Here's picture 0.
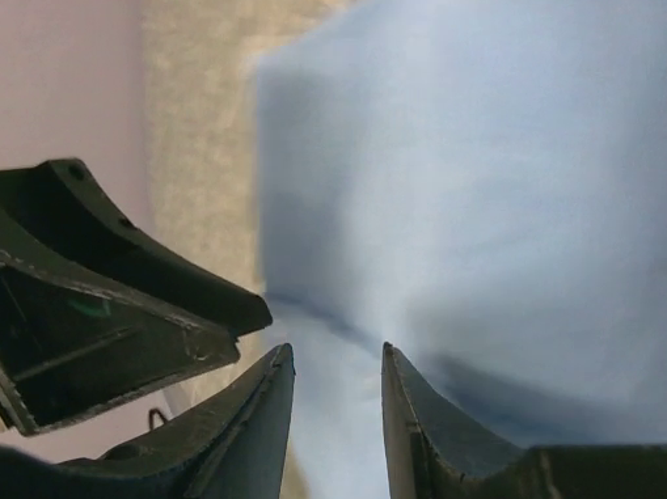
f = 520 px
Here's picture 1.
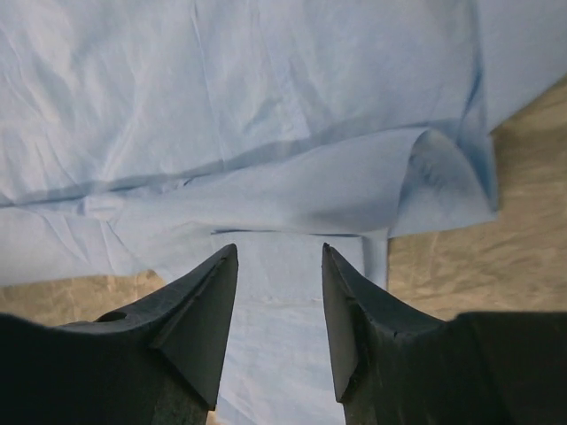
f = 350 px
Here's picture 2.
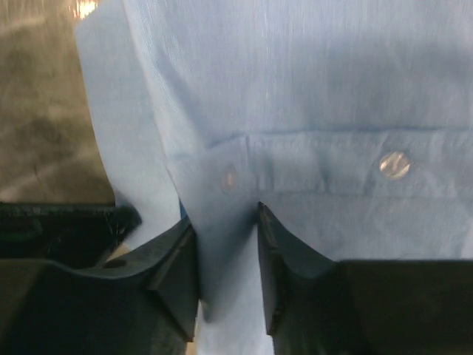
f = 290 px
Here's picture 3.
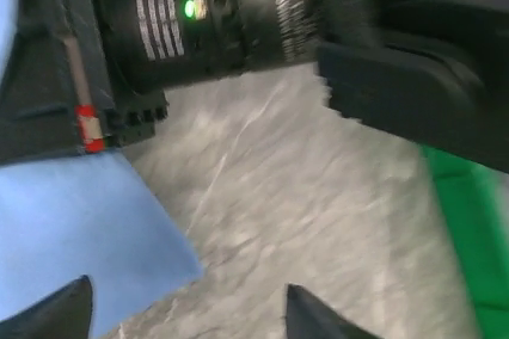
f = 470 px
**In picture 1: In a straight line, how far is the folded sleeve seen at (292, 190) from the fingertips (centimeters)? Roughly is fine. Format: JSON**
{"estimate_cm": 6}

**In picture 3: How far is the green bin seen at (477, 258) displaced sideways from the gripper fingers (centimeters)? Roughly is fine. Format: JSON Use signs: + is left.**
{"left_cm": -24}

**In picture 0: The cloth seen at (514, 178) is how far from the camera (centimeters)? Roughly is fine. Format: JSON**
{"estimate_cm": 17}

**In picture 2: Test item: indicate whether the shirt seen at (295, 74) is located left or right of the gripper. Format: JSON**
{"estimate": "right"}

